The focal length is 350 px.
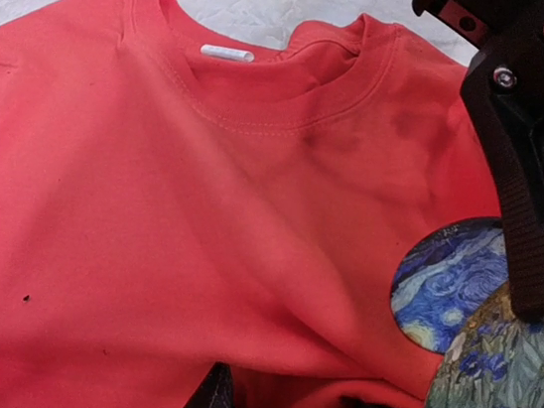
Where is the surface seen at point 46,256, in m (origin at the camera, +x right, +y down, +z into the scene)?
(-0.090, 0.021, 0.119)

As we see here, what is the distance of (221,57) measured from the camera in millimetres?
168

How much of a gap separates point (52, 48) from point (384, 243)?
0.699 feet

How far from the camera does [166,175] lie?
138 mm

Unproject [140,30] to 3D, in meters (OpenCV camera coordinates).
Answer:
(-0.075, -0.097, 0.172)

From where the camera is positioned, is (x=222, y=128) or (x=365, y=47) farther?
(x=365, y=47)

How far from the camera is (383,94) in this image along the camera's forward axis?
6.47 inches

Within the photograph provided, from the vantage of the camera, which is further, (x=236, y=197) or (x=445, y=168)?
(x=445, y=168)

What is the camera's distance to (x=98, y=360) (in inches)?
4.12

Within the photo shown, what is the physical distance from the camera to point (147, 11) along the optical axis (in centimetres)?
17.7

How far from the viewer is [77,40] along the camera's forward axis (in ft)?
0.570

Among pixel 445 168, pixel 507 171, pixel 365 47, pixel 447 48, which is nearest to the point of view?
pixel 507 171

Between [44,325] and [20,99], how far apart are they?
124mm

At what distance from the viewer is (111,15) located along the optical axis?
18.1 centimetres

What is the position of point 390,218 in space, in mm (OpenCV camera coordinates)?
(49, 6, 139)

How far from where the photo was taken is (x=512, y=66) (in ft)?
0.215

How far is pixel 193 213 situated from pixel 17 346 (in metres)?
0.089

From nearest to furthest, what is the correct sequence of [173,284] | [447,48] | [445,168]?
[173,284]
[445,168]
[447,48]

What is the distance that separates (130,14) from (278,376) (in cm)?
20.4

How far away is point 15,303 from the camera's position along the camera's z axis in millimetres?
108

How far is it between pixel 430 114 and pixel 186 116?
0.384ft

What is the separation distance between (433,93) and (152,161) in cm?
14.0
